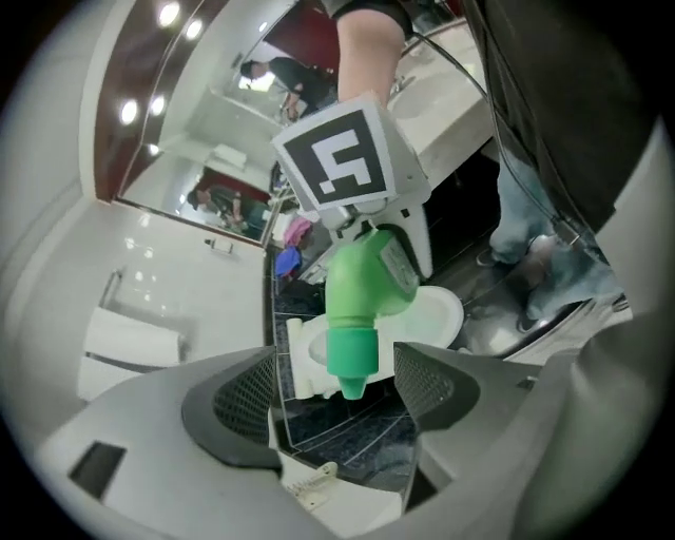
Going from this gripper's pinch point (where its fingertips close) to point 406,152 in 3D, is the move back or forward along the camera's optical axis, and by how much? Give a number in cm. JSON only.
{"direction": "back", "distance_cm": 2.4}

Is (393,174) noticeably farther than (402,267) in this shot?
No

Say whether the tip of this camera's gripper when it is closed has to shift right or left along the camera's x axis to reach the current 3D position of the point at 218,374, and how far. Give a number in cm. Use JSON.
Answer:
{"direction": "left", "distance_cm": 4.4}

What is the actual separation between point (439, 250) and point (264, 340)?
4.067 ft

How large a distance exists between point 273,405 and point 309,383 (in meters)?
0.201

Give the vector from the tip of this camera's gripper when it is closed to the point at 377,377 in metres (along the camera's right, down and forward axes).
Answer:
(0.219, 0.551, 0.660)

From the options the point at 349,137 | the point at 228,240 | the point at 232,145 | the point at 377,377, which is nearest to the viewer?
the point at 349,137

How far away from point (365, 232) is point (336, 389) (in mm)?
821

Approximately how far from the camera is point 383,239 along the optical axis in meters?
0.136

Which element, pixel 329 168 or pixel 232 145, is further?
pixel 232 145

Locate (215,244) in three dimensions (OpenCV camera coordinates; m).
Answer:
(-0.675, -0.135, 0.769)

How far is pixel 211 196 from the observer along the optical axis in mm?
902

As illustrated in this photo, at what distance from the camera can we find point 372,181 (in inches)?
4.02

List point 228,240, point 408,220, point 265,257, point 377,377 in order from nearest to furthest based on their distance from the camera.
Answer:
point 408,220 → point 377,377 → point 228,240 → point 265,257

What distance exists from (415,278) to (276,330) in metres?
0.842

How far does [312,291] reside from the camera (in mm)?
1044

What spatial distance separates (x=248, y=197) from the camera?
1066 millimetres

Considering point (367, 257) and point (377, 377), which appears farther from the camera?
point (377, 377)

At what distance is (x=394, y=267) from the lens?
13.1 centimetres

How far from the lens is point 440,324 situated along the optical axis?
26.17 inches

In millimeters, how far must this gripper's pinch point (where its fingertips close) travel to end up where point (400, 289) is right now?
61

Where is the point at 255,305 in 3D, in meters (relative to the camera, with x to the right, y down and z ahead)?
(-0.441, 0.205, 0.814)

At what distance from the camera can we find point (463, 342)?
76.2 cm

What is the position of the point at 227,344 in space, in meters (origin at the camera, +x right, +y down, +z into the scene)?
(-0.491, 0.345, 0.599)

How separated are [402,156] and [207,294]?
90.4 centimetres

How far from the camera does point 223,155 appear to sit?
1.368 metres

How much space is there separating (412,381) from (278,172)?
2.338 m
